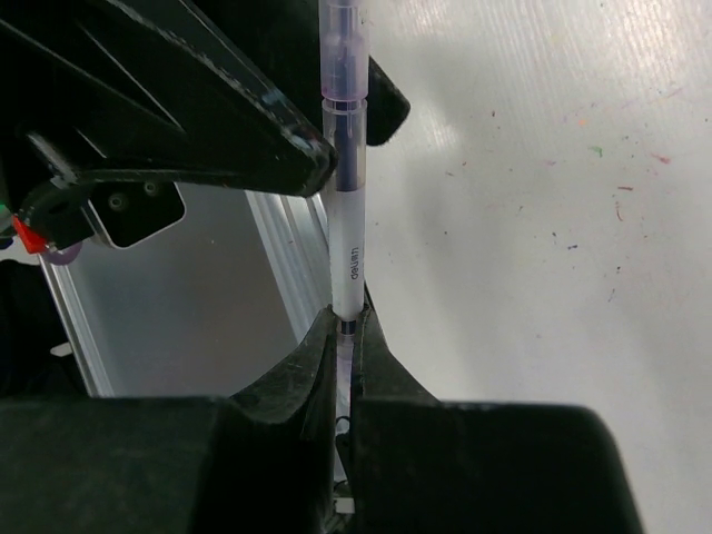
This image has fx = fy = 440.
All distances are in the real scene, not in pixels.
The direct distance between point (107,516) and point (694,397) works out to 374 mm.
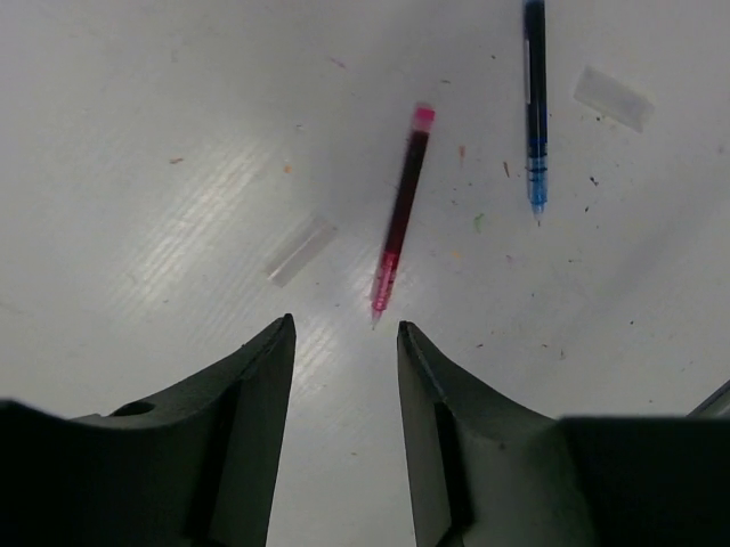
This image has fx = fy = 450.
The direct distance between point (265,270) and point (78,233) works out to 99 mm.
